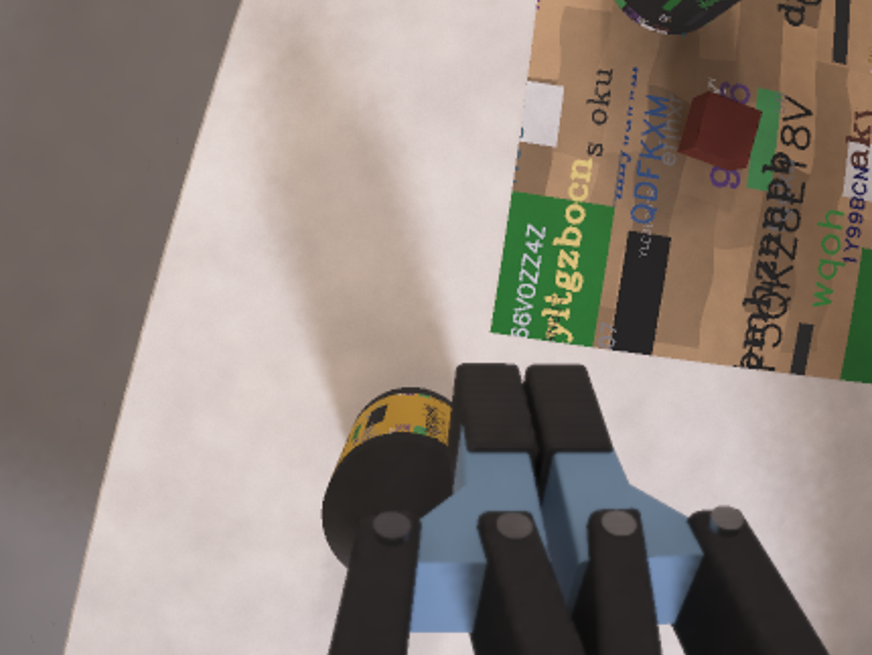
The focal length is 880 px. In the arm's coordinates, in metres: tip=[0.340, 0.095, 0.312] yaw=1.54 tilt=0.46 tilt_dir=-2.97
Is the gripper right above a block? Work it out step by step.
Block: pixel (720, 130)
Spot straight below the gripper: (466, 275)
Offset right in the picture ≈ 0.116 m
Offset up in the picture ≈ 0.073 m
Picture right, in the arm's axes = (cos(yaw), sin(yaw)) = (cos(1.54), sin(1.54)) = (0.031, 1.000)
Picture up, in the arm's axes = (-sin(yaw), cos(yaw)) = (-1.000, 0.031)
Move = offset right * picture right + offset up * picture up = 0.116 * (0.031, 1.000) + 0.073 * (-1.000, 0.031) = (-0.069, 0.118) m
Target = tip + move = (0.340, 0.095) + (-0.069, 0.118) = (0.271, 0.213) m
Length of the move = sqrt((-0.069)^2 + 0.118^2) = 0.137 m
Lined up (within 0.02 m)? 0.137 >= 0.02, so no
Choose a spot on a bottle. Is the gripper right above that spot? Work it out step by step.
Bottle: pixel (390, 465)
Spot straight below the gripper: (466, 275)
Offset right in the picture ≈ -0.029 m
Offset up in the picture ≈ -0.063 m
Picture right, in the arm's axes = (cos(yaw), sin(yaw)) = (cos(1.54), sin(1.54)) = (0.031, 1.000)
Picture up, in the arm's axes = (-sin(yaw), cos(yaw)) = (-1.000, 0.031)
Move = offset right * picture right + offset up * picture up = -0.029 * (0.031, 1.000) + (-0.063) * (-1.000, 0.031) = (0.062, -0.031) m
Target = tip + move = (0.340, 0.095) + (0.062, -0.031) = (0.402, 0.064) m
Length of the move = sqrt(0.062^2 + (-0.031)^2) = 0.069 m
Lined up (within 0.02 m)? 0.069 >= 0.02, so no
